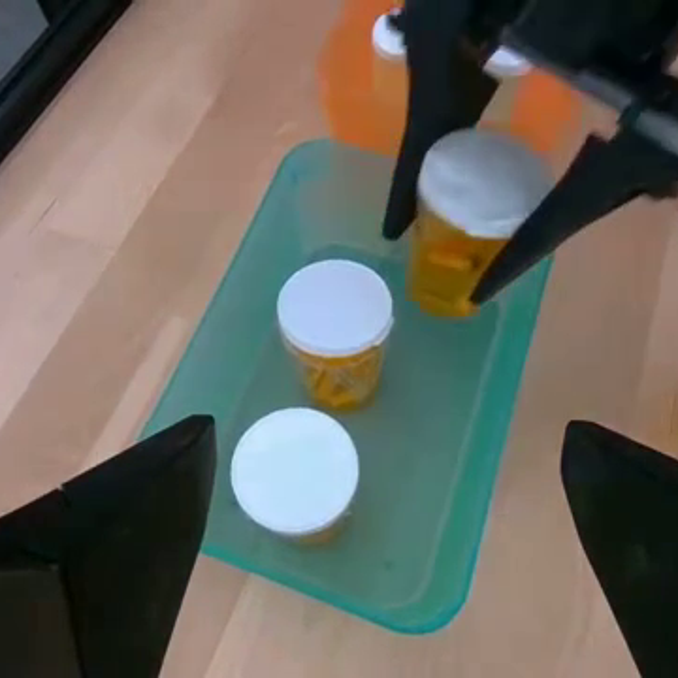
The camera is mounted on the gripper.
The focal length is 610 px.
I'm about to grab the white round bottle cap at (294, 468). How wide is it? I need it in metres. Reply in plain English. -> In reality, the white round bottle cap at (294, 468) is 0.044 m wide.
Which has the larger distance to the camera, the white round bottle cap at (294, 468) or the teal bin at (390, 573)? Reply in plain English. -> Checking the white round bottle cap at (294, 468) against the teal bin at (390, 573), the farther from the camera turns out to be the teal bin.
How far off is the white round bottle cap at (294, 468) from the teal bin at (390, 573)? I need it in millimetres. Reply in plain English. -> The real-world distance between the teal bin at (390, 573) and the white round bottle cap at (294, 468) is approximately 83 mm.
